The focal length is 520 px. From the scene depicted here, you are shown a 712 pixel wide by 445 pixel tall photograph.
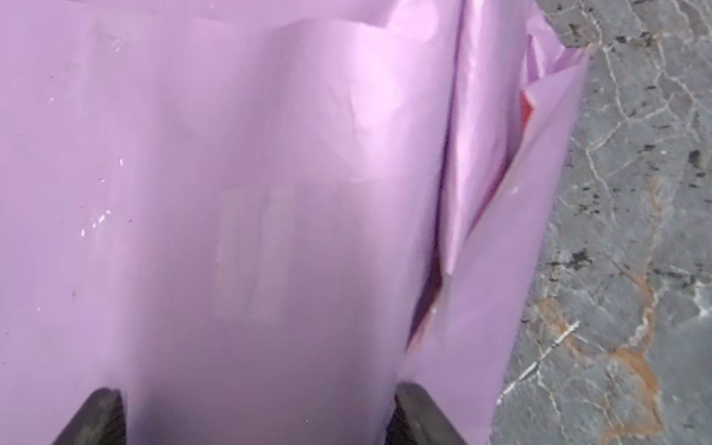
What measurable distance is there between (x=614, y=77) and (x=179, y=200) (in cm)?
10.9

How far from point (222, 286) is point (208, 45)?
0.042 m

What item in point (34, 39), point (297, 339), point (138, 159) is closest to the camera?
point (297, 339)

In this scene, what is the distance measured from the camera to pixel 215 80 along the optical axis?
0.295 ft

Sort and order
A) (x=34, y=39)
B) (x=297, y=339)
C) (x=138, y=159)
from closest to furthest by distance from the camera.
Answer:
(x=297, y=339) → (x=138, y=159) → (x=34, y=39)

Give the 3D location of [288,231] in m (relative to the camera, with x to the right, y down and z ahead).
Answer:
(-0.011, 0.001, 0.079)

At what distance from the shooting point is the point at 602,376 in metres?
0.135

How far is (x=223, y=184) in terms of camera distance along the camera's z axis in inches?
3.41

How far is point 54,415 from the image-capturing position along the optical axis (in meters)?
0.104

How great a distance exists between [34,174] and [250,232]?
0.233 feet

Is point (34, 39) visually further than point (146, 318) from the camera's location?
Yes

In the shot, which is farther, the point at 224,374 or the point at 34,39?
the point at 34,39

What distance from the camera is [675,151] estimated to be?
0.433 feet

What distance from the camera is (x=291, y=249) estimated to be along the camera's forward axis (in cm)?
7.9

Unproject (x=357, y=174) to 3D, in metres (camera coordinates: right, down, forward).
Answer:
(0.000, -0.007, 0.076)

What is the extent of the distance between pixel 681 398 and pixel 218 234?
0.102 metres

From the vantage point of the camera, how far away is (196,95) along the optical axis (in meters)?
0.092

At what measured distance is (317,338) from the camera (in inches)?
3.09

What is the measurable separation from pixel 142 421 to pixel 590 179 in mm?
112

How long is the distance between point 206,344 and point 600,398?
0.092m

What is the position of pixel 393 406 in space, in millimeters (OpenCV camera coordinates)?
(5, 26, 90)

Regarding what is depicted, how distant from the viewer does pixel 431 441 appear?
0.285 ft

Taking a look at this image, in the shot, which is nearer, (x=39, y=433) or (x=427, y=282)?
(x=427, y=282)
